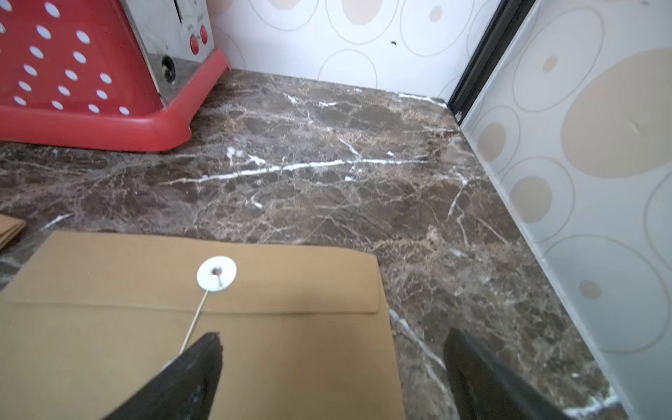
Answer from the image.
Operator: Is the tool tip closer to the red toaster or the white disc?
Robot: The white disc.
